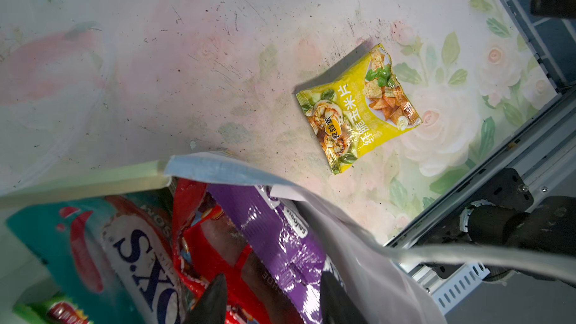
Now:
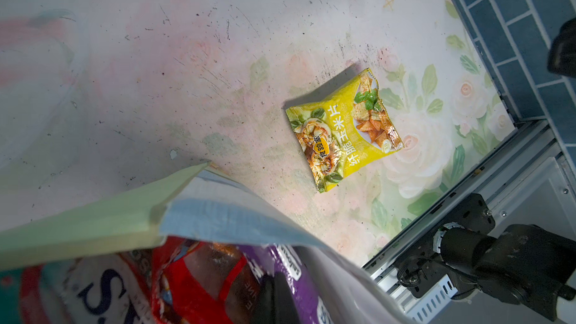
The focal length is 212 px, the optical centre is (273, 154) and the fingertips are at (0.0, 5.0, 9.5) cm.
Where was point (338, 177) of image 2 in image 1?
[352, 157]
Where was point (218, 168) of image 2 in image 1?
[233, 155]
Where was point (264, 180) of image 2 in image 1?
[278, 165]
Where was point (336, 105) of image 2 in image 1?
[346, 85]
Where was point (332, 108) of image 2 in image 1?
[342, 88]
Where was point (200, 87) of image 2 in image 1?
[213, 80]
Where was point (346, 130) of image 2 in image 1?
[358, 110]
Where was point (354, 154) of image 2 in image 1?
[367, 133]
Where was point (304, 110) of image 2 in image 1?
[314, 93]
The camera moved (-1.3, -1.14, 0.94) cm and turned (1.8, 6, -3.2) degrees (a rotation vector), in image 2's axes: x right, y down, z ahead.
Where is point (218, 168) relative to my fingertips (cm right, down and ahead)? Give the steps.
Match in image 1: (233, 155)
Lens distortion: small
Corrected for the turn = (233, 155) rotated by (-1.8, -6, 3.2) degrees = (209, 159)
Parallax in x = 209 − 218 = -9 px, too small to triangulate
Depth ≈ 29.4 cm
Right of the camera ≈ -7.7 cm
Down from the camera ≈ 1.8 cm
Offset = (right, down, depth) − fingertips = (-7.7, 1.8, 29.4) − (0.0, 5.0, 9.5) = (-7.7, -3.2, 19.9) cm
Is that point where the fingertips would close? no
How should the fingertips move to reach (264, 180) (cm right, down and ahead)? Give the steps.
Match in image 1: (278, 165)
Lens distortion: small
Corrected for the turn = (278, 165) rotated by (-1.8, -6, 3.2) degrees = (255, 171)
Parallax in x = 255 − 264 = -9 px, too small to triangulate
Depth ≈ 31.4 cm
Right of the camera ≈ -1.3 cm
Down from the camera ≈ 3.5 cm
Offset = (right, down, depth) − fingertips = (-1.3, 3.5, 31.4) − (0.0, 5.0, 9.5) = (-1.3, -1.5, 21.9) cm
Is that point where the fingertips would close? no
